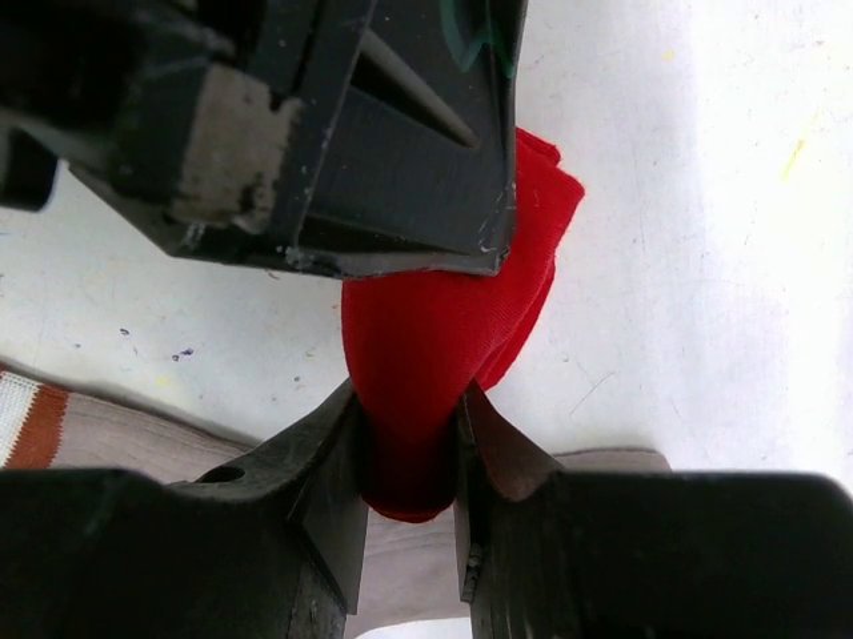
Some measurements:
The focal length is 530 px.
If tape were laid horizontally from the left edge of the picture, which would it reach using less tape, the red sock at [440, 321] or the grey-brown sock at [121, 431]? Answer in JSON.
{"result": "the grey-brown sock"}

If x increases rightward in the image, is the image x of the grey-brown sock at [121, 431] minus the image x of the red sock at [440, 321] negative or positive? Answer in JSON.
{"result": "negative"}

